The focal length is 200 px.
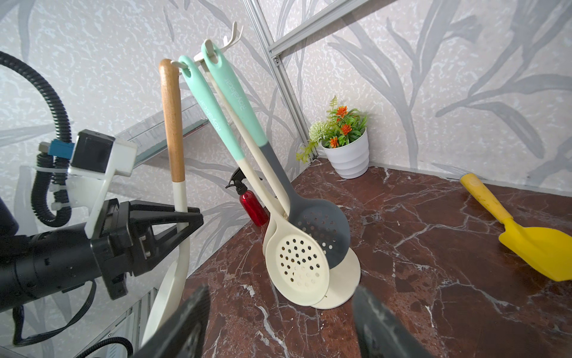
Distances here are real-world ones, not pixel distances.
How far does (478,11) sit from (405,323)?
45.5cm

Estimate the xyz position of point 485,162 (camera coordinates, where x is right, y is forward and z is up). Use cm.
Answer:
(42.4, 41.2, 3.4)

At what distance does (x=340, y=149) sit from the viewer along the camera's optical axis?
1.756 ft

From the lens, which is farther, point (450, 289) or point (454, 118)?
point (454, 118)

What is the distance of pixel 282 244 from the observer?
0.306 meters

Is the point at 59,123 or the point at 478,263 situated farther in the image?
the point at 478,263

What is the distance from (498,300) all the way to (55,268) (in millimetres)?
515

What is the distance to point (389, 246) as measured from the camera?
394 mm

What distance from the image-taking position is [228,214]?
73.3cm

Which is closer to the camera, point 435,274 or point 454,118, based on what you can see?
point 435,274

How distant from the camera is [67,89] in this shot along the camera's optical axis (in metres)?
0.467

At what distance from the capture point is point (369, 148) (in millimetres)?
623

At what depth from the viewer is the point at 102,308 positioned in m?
0.585

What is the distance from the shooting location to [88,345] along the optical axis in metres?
0.581

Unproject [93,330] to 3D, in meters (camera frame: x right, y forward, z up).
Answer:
(-0.539, 0.583, -0.407)

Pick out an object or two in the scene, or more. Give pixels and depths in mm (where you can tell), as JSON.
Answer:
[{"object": "cream utensil rack", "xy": [234, 29]}, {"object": "skimmer", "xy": [173, 123], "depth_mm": 221}]

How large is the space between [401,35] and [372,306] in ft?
1.622

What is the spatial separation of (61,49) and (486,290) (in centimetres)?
90.2
